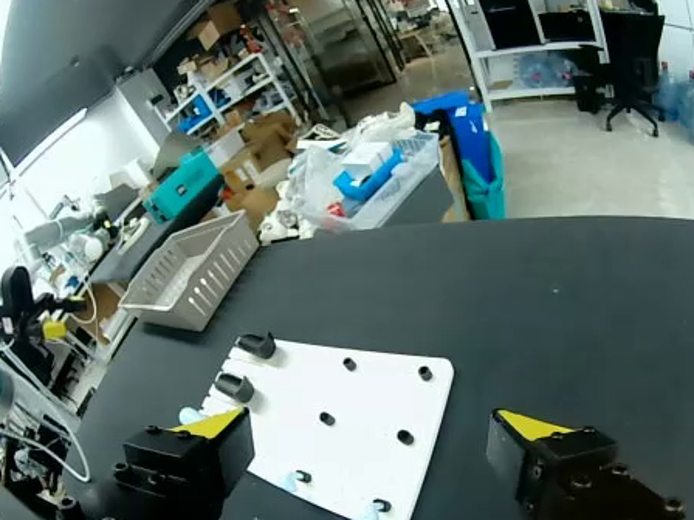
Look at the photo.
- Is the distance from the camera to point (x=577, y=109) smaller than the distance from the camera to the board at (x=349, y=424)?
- no
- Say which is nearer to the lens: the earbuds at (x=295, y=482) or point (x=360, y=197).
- the earbuds at (x=295, y=482)
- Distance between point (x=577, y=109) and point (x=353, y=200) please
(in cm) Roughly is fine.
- 254 centimetres
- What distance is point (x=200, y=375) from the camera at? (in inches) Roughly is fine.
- 17 inches
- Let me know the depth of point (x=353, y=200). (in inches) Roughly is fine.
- 33 inches
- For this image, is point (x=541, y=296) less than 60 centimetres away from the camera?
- yes
